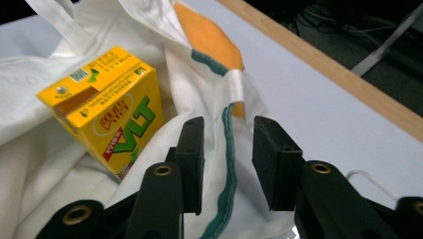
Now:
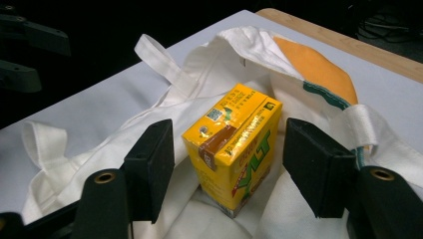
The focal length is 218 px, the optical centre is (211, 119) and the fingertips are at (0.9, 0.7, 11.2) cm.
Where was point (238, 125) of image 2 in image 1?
[102, 87]
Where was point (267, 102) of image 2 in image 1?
[139, 66]
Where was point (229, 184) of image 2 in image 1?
[95, 147]
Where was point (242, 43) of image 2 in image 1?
[135, 4]
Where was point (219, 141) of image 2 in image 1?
[77, 103]
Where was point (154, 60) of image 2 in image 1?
[39, 1]
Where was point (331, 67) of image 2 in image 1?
[226, 41]
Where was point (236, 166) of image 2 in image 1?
[97, 129]
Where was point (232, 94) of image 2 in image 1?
[105, 55]
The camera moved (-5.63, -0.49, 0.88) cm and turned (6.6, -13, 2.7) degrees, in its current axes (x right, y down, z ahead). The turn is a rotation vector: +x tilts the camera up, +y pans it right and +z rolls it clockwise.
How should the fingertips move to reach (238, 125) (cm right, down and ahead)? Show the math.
Match in image 1: (102, 87)
Lens distortion: small
Without the rotation = (102, 87) rotated by (-6.6, 13, -2.7) degrees = (158, 118)
Parallax in x = 158 − 238 = -80 px
Pixels from centre = 158 − 211 = -53 px
Depth = (focal length × move right − pixels from centre × move ahead) / parallax = (218 × (-5.63) − (-53) × 0.88) / (-80) = (-1227.34 − (-46.64)) / (-80) = -1180.7 / (-80) = 14.8 cm
Right of the camera = (x − centre x) × depth / focal length = (238 − 211) × 14.8 / 218 = 1.8 cm
Down from the camera = (y − centre y) × depth / focal length = (125 − 119) × 14.8 / 218 = 0.4 cm
Offset = (right, down, depth) − fingertips = (1.8, 0.4, 14.8) − (0.9, 0.7, 11.2) = (0.9, -0.3, 3.6) cm
Would the fingertips close on that exact spot? no
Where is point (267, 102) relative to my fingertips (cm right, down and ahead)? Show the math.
Match in image 1: (139, 66)
Lens distortion: small
Without the rotation = (139, 66) rotated by (-6.6, 13, -2.7) degrees = (190, 96)
Parallax in x = 190 − 267 = -77 px
Pixels from centre = 190 − 211 = -21 px
Depth = (focal length × move right − pixels from centre × move ahead) / parallax = (218 × (-5.63) − (-21) × 0.88) / (-77) = (-1227.34 − (-18.48)) / (-77) = -1208.86 / (-77) = 15.7 cm
Right of the camera = (x − centre x) × depth / focal length = (267 − 211) × 15.7 / 218 = 4.0 cm
Down from the camera = (y − centre y) × depth / focal length = (102 − 119) × 15.7 / 218 = -1.2 cm
Offset = (right, down, depth) − fingertips = (4.0, -1.2, 15.7) − (0.9, 0.7, 11.2) = (3.1, -1.9, 4.5) cm
Would the fingertips close on that exact spot? no
